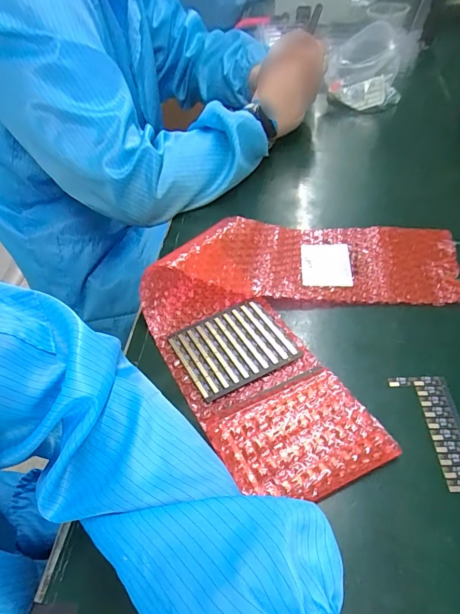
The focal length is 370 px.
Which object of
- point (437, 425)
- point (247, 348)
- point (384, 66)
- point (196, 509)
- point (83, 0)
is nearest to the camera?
point (196, 509)

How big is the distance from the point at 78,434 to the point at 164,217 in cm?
34.7

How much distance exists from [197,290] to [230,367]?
0.113 m

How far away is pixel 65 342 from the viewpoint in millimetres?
246

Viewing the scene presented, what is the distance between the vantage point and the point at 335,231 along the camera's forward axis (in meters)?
0.461

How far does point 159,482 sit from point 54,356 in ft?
0.360

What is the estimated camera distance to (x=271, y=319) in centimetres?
37.4

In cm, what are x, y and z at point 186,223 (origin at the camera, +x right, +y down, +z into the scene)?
(-5.8, -9.5, 51.2)

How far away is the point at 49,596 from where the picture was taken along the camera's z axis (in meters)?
0.203

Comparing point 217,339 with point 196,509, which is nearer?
point 196,509

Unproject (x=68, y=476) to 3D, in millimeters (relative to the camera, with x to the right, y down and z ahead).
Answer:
(-109, 114, 223)

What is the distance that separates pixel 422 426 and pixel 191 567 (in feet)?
0.725

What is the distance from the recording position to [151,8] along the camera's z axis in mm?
700

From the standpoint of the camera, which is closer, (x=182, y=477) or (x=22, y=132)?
(x=182, y=477)

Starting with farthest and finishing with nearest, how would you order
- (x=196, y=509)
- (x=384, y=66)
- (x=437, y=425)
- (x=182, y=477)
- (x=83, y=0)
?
(x=384, y=66)
(x=83, y=0)
(x=437, y=425)
(x=182, y=477)
(x=196, y=509)

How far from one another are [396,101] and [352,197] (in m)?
0.274

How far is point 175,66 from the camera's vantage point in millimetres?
773

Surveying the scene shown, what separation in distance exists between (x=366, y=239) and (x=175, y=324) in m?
0.231

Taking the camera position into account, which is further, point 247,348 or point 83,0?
point 83,0

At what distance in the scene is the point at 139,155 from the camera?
18.53 inches

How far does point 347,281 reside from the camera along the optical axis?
1.332 feet

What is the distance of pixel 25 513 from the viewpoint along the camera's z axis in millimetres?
336

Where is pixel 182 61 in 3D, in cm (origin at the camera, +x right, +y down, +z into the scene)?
(-8.8, -39.6, 76.1)
